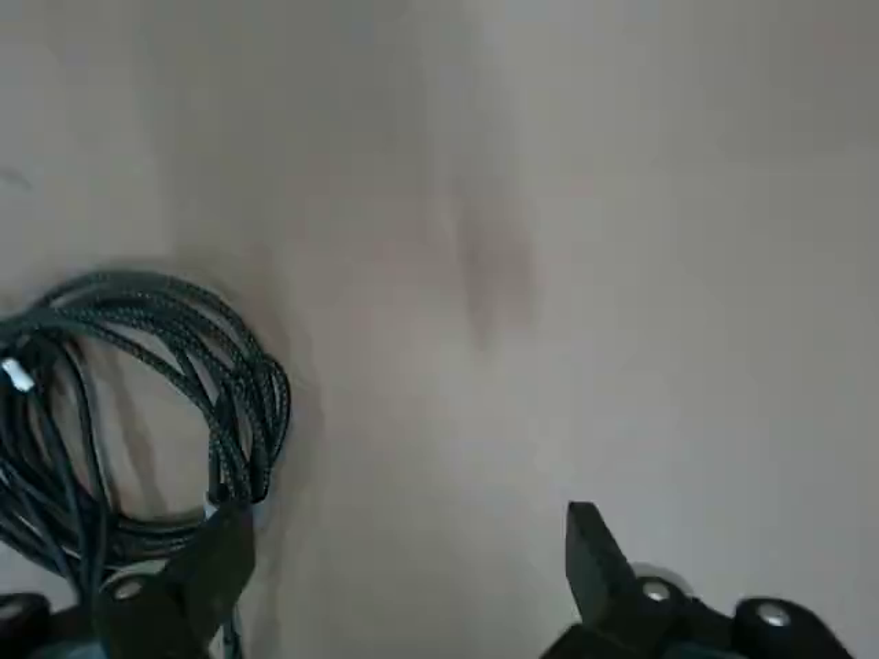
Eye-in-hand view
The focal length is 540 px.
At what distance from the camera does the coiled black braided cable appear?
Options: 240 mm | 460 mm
240 mm
